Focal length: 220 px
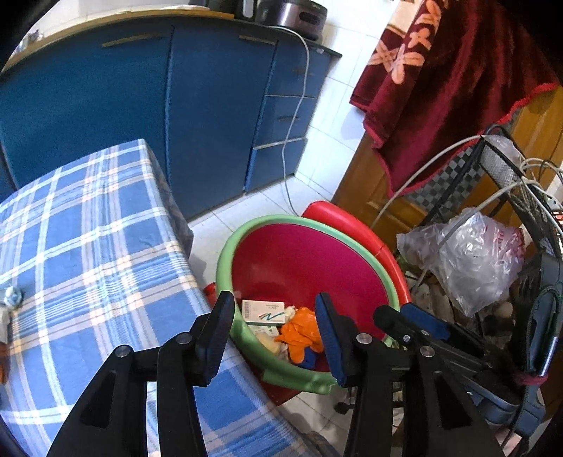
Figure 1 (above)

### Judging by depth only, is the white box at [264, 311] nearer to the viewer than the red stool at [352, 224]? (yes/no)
No

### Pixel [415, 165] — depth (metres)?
Approximately 0.64 meters.

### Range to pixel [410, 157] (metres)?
Somewhere near 0.65 meters.

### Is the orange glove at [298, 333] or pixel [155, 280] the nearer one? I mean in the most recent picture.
Pixel [155, 280] sits closer.

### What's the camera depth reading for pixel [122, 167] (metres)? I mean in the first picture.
Close to 0.22 meters.

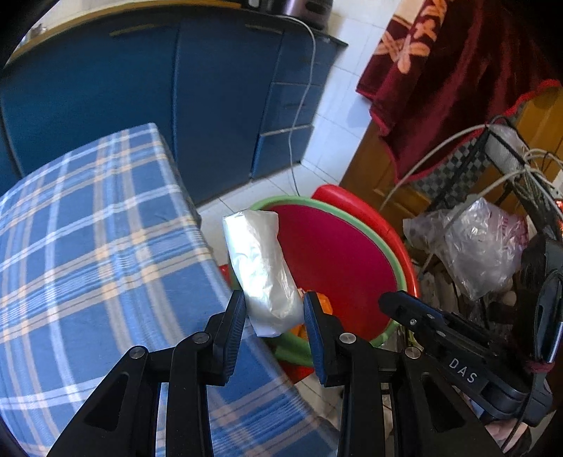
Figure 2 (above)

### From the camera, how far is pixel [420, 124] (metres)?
Roughly 0.57 meters from the viewpoint.

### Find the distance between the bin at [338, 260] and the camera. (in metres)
Close to 0.39 meters.

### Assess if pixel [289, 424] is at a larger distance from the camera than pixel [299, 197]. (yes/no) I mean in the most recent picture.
No

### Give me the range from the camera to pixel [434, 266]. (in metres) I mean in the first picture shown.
I'd estimate 0.31 meters.

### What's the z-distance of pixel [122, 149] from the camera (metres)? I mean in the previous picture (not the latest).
Pixel [122, 149] sits about 0.24 meters away.

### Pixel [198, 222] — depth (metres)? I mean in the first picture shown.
Estimated at 0.89 meters.

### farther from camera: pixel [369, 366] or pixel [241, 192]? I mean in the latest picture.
Pixel [241, 192] is farther.

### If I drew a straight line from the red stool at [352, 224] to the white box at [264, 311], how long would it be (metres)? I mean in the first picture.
It's about 0.24 meters.

